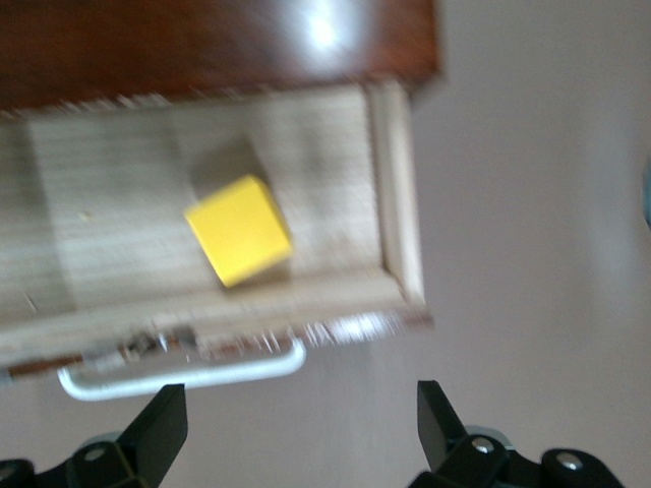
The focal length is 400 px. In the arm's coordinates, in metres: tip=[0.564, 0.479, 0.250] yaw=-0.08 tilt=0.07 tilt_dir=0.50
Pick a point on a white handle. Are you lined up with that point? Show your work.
White handle: at (209, 375)
Going straight down, the gripper lands at: (301, 339)
Offset right in the image ~ -0.063 m
Offset up in the image ~ -0.035 m
Image right, in the arm's axes = (cos(yaw), sin(yaw)) = (cos(-0.08), sin(-0.08)) = (0.997, -0.080)
Image up, in the arm's axes = (-sin(yaw), cos(yaw)) = (0.080, 0.997)
Move = offset right * image right + offset up * image up = -0.063 * (0.997, -0.080) + (-0.035) * (0.080, 0.997) = (-0.066, -0.030) m
Target = tip + move = (0.564, 0.479) + (-0.066, -0.030) = (0.498, 0.449) m
Distance to move = sqrt((-0.066)**2 + (-0.030)**2) = 0.072 m
Lined up (within 0.02 m)? 0.072 >= 0.02, so no
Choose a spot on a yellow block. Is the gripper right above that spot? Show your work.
Yellow block: at (238, 226)
Going straight down, the gripper lands at: (301, 339)
Offset right in the image ~ -0.037 m
Offset up in the image ~ 0.066 m
Image right, in the arm's axes = (cos(yaw), sin(yaw)) = (cos(-0.08), sin(-0.08)) = (0.997, -0.080)
Image up, in the arm's axes = (-sin(yaw), cos(yaw)) = (0.080, 0.997)
Move = offset right * image right + offset up * image up = -0.037 * (0.997, -0.080) + 0.066 * (0.080, 0.997) = (-0.032, 0.069) m
Target = tip + move = (0.564, 0.479) + (-0.032, 0.069) = (0.532, 0.548) m
Distance to move = sqrt((-0.032)**2 + 0.069**2) = 0.076 m
Lined up (within 0.02 m)? 0.076 >= 0.02, so no
